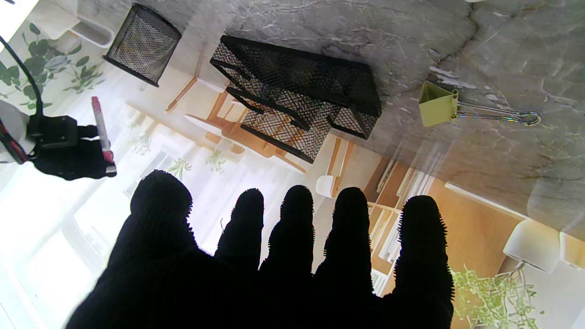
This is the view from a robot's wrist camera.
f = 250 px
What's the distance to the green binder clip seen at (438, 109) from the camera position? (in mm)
212
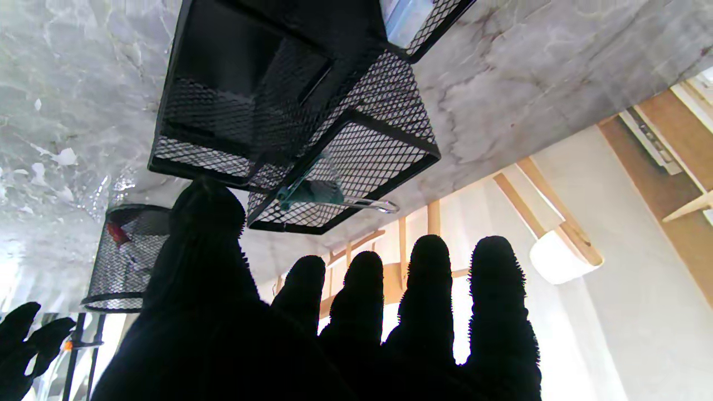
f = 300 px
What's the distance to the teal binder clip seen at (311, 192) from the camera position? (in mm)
154
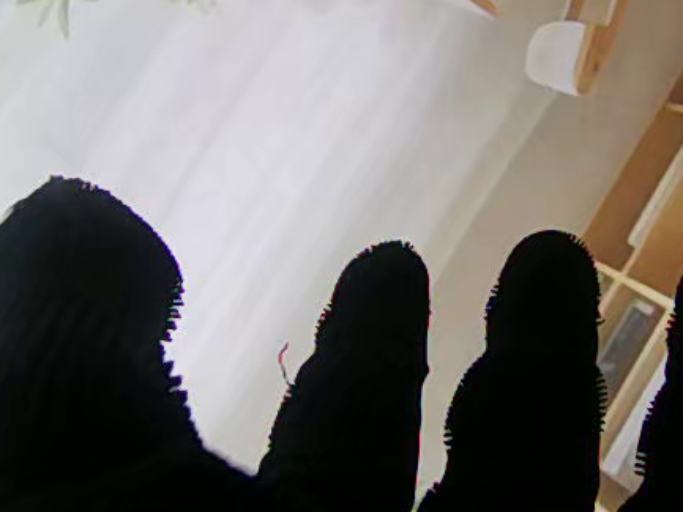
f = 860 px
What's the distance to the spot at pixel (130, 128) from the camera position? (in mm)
635
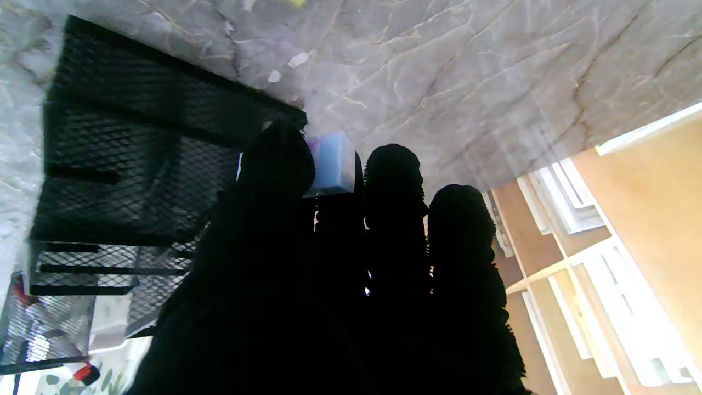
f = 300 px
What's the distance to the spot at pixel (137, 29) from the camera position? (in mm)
117
